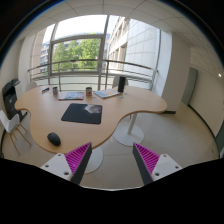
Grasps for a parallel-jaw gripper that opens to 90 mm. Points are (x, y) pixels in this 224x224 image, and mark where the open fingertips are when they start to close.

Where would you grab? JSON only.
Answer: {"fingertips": [[49, 144], [59, 135]]}

